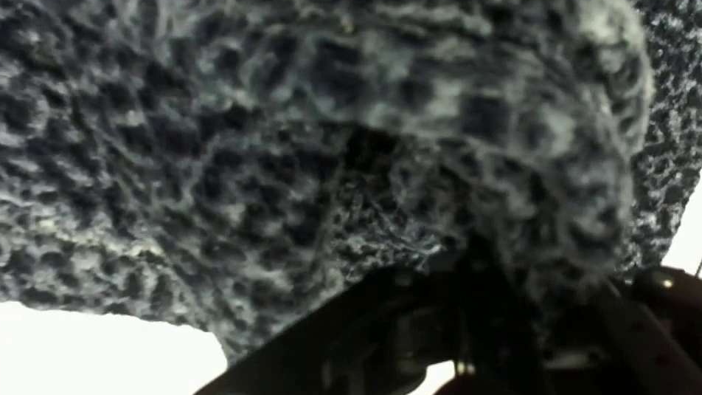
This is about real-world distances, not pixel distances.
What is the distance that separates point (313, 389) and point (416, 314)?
0.033 m

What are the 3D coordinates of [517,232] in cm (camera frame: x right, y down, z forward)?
(3.4, 0.7, 10.8)

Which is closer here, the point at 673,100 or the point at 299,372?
the point at 299,372

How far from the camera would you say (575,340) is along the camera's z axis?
4.06 inches

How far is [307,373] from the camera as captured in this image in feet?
0.309

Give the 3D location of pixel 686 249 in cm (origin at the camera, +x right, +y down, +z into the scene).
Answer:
(23.5, 3.6, 36.4)

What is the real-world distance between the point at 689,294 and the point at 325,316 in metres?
0.076

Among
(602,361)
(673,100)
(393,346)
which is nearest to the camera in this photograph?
(602,361)

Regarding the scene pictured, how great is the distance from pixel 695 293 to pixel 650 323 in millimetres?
24

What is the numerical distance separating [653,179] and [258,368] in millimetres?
253

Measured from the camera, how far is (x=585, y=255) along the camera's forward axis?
0.099 meters

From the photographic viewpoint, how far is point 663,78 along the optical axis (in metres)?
0.265

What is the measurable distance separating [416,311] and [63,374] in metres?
0.241

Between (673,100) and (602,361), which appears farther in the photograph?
(673,100)

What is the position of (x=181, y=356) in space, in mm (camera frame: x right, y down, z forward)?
(-88, 83, 295)

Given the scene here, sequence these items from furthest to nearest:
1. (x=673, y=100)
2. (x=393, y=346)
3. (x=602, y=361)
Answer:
1. (x=673, y=100)
2. (x=393, y=346)
3. (x=602, y=361)

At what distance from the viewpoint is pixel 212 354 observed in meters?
0.299

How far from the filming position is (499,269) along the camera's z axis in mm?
120

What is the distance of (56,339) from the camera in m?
0.282

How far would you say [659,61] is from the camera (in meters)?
0.259

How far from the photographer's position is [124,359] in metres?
0.291

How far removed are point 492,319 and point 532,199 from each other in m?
0.024
